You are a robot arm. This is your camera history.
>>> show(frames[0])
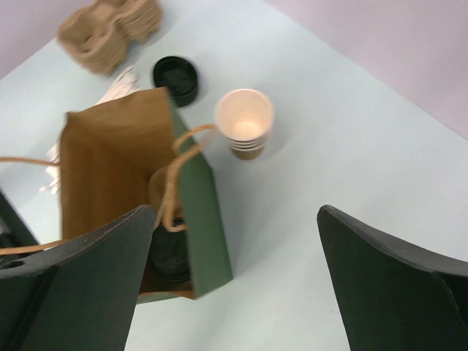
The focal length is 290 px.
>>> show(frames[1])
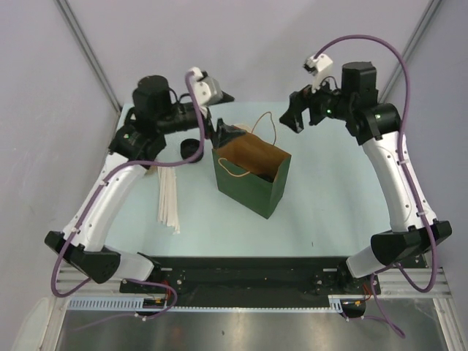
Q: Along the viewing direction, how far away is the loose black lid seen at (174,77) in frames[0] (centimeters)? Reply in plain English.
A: 57.2 centimeters.
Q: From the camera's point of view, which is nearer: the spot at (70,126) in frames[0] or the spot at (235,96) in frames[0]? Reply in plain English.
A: The spot at (70,126) in frames[0].
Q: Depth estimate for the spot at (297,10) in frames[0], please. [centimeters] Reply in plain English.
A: The depth is 61.5 centimeters.
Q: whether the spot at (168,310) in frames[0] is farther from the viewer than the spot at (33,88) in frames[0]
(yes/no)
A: no
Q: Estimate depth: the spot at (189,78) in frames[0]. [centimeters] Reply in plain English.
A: It's about 57.2 centimeters away.
